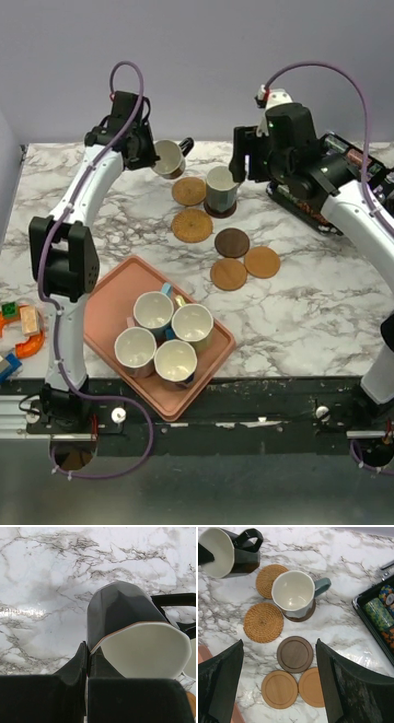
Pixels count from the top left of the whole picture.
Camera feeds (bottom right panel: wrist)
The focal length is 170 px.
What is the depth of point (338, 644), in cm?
41.0
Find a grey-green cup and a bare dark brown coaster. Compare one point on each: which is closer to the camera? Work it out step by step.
Grey-green cup: pixel (296, 595), depth ≈ 35.5 cm
Bare dark brown coaster: pixel (295, 654), depth ≈ 41.5 cm
Compare the depths: 35.5 < 41.5
Closer to the camera: grey-green cup
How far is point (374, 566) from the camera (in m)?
0.43
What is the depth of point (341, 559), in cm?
44.6
